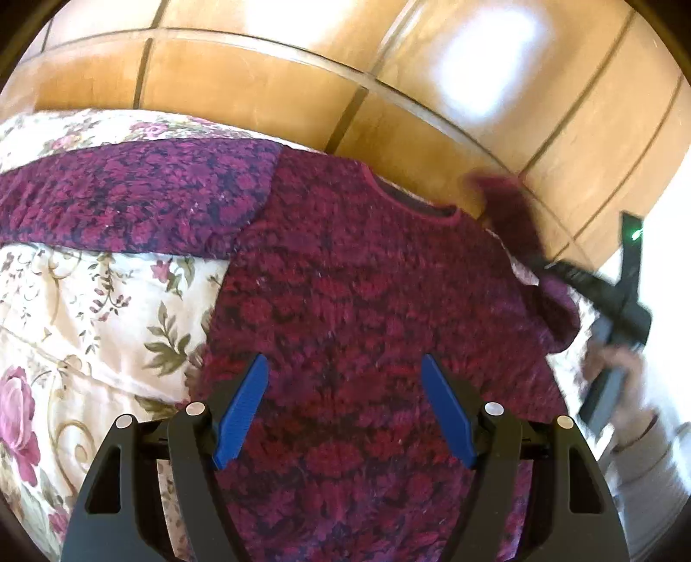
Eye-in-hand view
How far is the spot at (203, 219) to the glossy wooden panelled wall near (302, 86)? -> 32 cm.
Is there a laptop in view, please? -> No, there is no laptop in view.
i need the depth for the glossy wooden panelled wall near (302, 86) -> 33 cm.
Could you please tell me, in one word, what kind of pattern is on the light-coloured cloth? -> Floral
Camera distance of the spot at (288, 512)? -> 9 cm.
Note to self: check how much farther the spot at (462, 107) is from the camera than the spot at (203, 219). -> 20 cm.
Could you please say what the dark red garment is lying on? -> A light-coloured cloth
